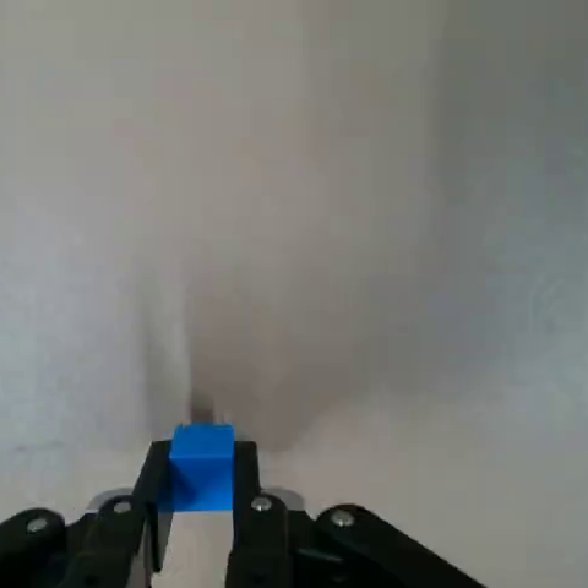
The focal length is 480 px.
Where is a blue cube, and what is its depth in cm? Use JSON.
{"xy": [202, 462], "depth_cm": 13.5}
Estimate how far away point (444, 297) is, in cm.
16.5
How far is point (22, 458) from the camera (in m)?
0.177
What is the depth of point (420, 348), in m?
0.168
